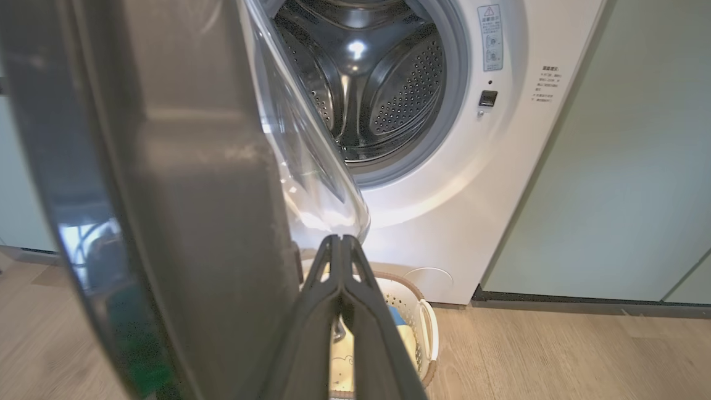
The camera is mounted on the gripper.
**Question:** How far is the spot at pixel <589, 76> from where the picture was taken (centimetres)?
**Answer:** 39.7 centimetres

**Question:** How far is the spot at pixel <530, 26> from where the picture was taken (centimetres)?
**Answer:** 36.4 centimetres

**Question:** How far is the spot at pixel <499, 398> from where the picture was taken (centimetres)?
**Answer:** 56.3 centimetres

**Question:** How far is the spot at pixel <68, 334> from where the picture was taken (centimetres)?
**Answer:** 61.8 centimetres

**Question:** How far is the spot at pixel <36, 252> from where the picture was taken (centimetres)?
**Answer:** 79.3 centimetres

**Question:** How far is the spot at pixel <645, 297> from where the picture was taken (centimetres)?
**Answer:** 66.6 centimetres

